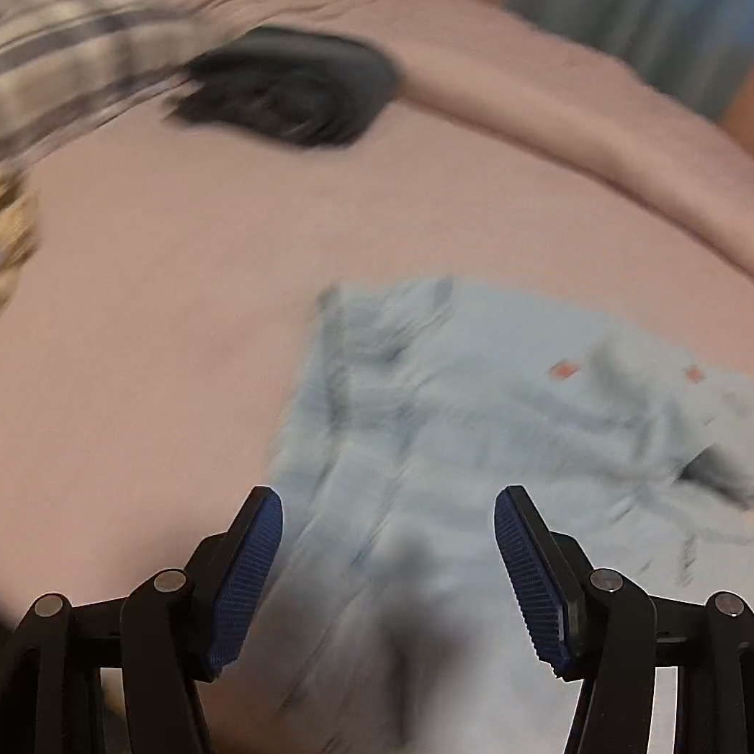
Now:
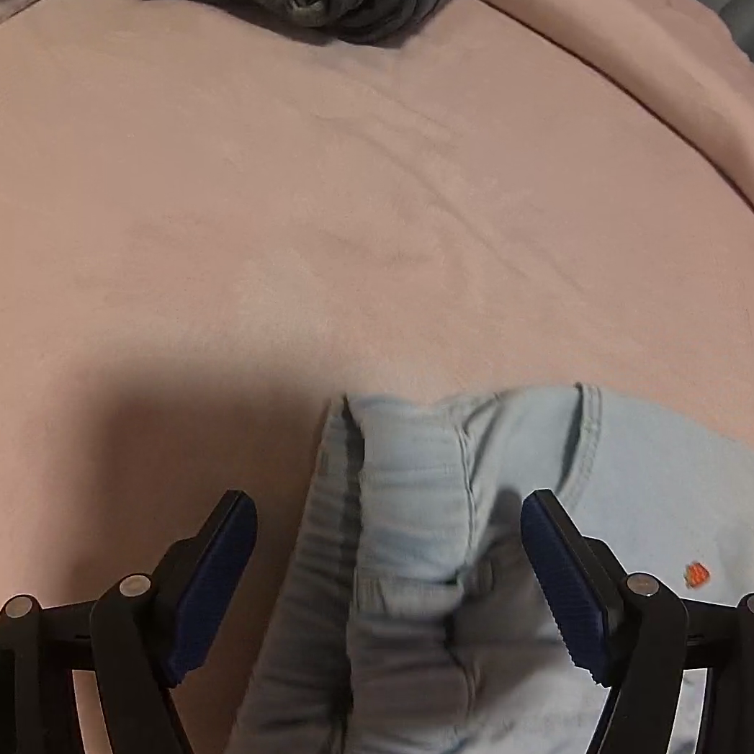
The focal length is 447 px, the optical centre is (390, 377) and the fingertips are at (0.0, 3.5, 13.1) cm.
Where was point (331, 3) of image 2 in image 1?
[311, 122]
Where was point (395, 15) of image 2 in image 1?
[348, 125]
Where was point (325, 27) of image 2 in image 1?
[306, 139]
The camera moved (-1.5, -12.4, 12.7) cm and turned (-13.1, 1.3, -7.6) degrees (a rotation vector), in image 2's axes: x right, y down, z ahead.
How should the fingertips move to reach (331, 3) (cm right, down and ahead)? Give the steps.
Same point in image 1: (311, 122)
Lens distortion: too large to triangulate
Estimated depth ~ 17.4 cm
Right of the camera ~ -3.1 cm
Down from the camera ~ -19.9 cm
From the fingertips = (right, down, depth) - fingertips = (-3.1, -19.9, 17.4) - (0.0, 3.5, 13.1) = (-3.1, -23.4, 4.3) cm
Is that point where the fingertips would close? no
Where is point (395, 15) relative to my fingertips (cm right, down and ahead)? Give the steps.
Same point in image 1: (348, 125)
Lens distortion: too large to triangulate
Estimated depth ~ 19.3 cm
Right of the camera ~ 0.3 cm
Down from the camera ~ -20.7 cm
From the fingertips = (right, down, depth) - fingertips = (0.3, -20.7, 19.3) - (0.0, 3.5, 13.1) = (0.3, -24.2, 6.2) cm
Is that point where the fingertips would close? no
